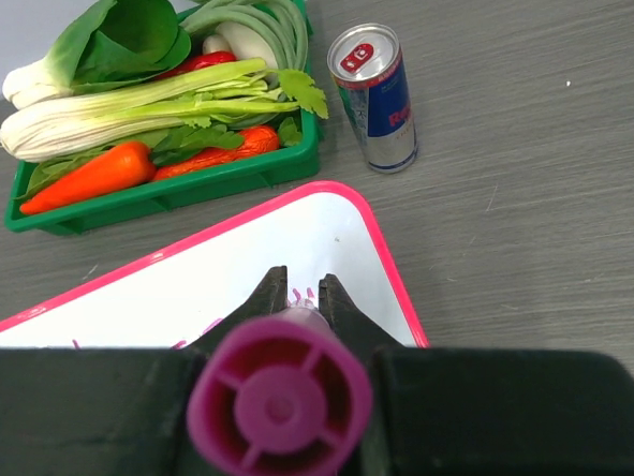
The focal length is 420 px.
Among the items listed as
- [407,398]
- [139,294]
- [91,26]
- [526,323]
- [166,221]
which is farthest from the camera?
[166,221]

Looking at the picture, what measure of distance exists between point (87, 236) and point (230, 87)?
255 millimetres

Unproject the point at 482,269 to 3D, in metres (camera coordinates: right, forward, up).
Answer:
(0.135, 0.346, -0.026)

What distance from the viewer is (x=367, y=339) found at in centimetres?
8.8

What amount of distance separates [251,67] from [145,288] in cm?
27.1

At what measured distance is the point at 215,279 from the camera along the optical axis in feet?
0.706

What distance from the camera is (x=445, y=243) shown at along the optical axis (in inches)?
14.27

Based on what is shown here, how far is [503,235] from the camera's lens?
35.0cm

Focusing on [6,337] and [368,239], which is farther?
[6,337]

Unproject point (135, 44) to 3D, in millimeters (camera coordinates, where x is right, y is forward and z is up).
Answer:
(-185, 420, 198)

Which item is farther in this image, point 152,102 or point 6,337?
point 152,102

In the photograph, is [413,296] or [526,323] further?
[413,296]

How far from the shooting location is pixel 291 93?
37.2 centimetres

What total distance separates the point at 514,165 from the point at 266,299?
32.5cm

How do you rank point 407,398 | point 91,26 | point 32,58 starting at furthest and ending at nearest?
1. point 32,58
2. point 91,26
3. point 407,398

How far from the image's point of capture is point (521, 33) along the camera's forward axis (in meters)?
0.412

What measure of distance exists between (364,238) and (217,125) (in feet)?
0.915

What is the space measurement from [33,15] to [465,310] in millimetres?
668

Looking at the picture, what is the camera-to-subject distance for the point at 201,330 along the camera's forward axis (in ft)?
0.711

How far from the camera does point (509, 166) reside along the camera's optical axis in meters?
0.369

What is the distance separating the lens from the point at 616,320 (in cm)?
30.5

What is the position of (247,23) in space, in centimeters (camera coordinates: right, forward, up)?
(-6.7, 39.4, 20.5)

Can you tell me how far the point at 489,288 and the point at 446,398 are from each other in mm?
334
